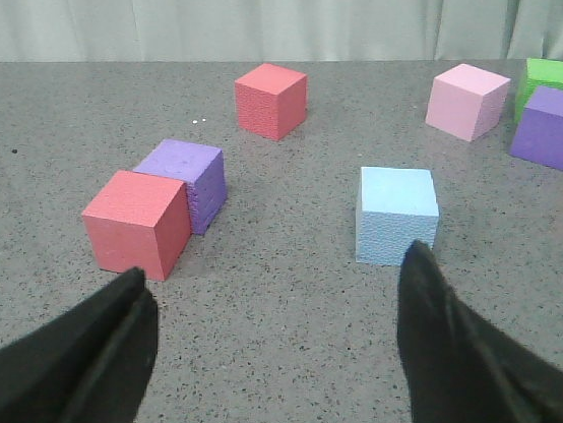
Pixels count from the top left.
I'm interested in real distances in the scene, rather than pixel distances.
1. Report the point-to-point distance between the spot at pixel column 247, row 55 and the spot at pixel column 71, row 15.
25.6 cm.
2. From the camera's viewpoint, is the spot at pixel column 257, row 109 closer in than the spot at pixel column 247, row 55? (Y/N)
Y.
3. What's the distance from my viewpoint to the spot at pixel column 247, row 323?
38.0 cm.
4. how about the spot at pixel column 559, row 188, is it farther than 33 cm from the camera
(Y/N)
Y.
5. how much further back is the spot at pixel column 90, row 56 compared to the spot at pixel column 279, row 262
32.7 cm.
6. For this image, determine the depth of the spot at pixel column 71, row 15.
71.8 cm.
